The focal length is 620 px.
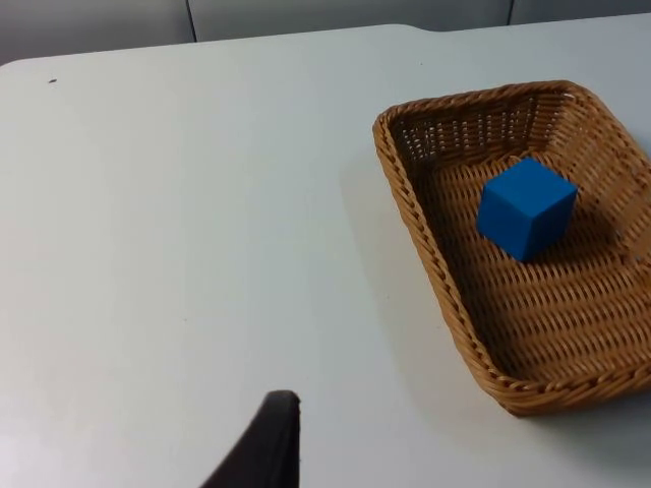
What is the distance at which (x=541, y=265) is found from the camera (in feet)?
1.623

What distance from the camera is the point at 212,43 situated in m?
0.765

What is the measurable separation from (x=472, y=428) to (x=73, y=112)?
0.529 meters

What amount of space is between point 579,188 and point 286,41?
398 millimetres

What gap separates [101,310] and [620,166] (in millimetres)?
432

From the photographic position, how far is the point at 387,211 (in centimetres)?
55.8

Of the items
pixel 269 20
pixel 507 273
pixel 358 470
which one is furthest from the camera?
pixel 269 20

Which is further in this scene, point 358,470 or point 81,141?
point 81,141

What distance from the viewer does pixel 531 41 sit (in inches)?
28.79

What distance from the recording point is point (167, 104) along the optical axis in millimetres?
684

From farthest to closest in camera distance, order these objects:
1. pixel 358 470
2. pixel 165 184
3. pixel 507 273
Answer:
pixel 165 184, pixel 507 273, pixel 358 470

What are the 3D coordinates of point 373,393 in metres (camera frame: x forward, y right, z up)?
(0.439, 0.031, -0.098)

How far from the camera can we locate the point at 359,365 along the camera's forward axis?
0.455 metres

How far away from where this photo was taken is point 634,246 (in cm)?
49.5

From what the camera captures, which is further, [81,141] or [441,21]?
[441,21]

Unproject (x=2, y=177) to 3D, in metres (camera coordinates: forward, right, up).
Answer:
(0.615, -0.319, 0.076)

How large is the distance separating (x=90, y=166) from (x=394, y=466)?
0.417m

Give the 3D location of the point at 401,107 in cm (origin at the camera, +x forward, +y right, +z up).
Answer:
(54.9, 6.3, 13.0)

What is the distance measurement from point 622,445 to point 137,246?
403 millimetres

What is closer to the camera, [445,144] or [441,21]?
[445,144]

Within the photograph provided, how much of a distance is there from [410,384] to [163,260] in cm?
23.5

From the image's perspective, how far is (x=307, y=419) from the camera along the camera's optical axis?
0.429 meters

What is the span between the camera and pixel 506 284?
485 mm
